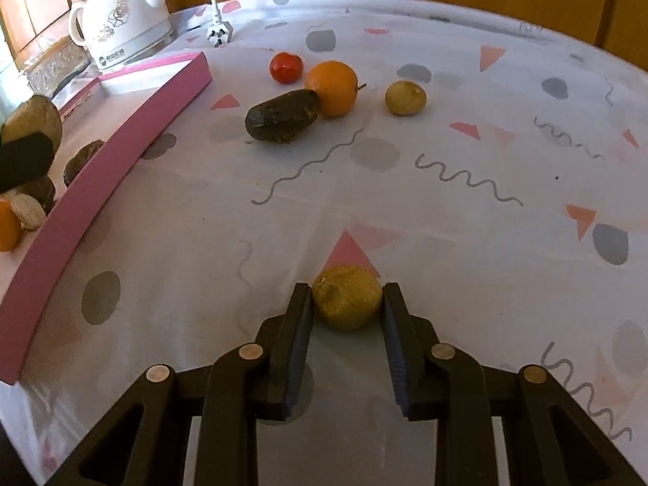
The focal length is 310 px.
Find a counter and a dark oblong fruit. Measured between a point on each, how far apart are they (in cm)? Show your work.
Counter: at (504, 159), depth: about 17.6 cm
Dark oblong fruit: at (281, 114), depth: about 16.4 cm
Offset in the image plane: about 13.7 cm
Depth offset = 17.6 - 16.4 = 1.2 cm
Total distance = sqrt(offset in the image plane^2 + depth offset^2) = sqrt(13.7^2 + 1.2^2) = 13.8 cm
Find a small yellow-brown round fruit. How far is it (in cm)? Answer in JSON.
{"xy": [347, 296], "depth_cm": 10.5}
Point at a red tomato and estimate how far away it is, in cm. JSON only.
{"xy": [285, 66], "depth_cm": 23.1}
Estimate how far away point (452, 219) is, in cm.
14.9
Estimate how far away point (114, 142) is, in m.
0.158
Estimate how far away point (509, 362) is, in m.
0.100
